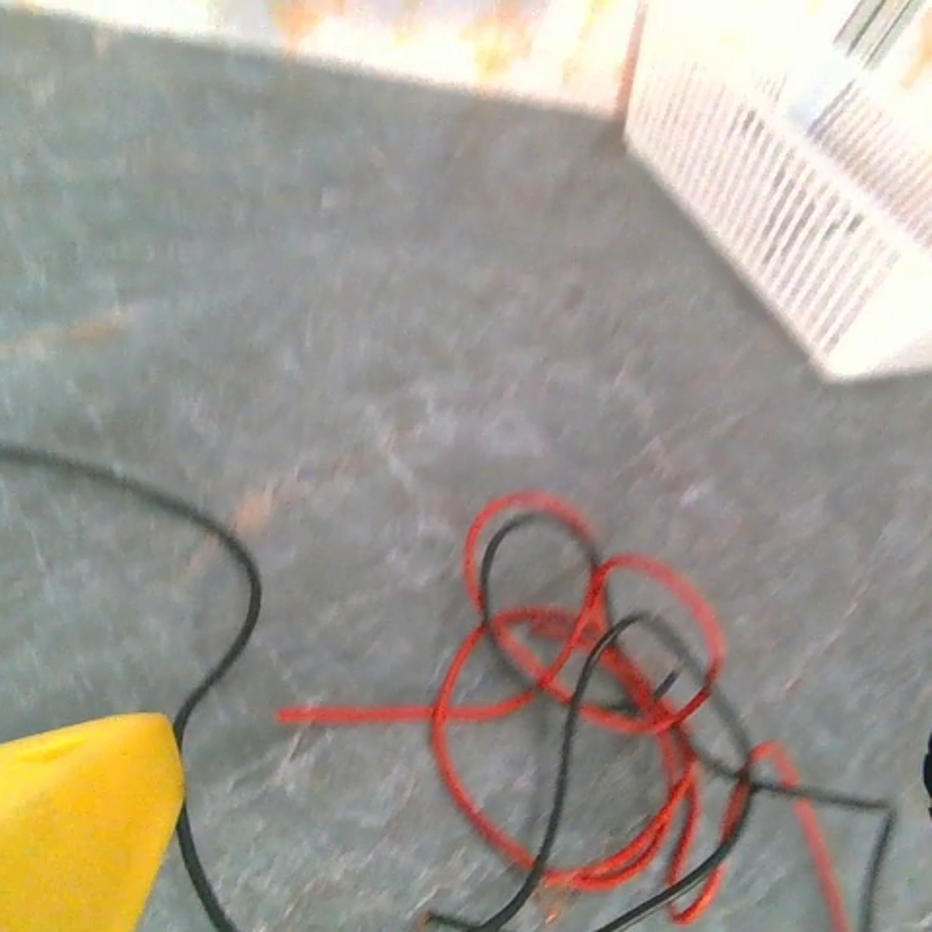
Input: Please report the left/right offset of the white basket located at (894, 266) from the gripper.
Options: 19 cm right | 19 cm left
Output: 19 cm right
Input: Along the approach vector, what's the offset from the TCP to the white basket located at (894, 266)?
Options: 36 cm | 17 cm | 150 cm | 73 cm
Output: 36 cm
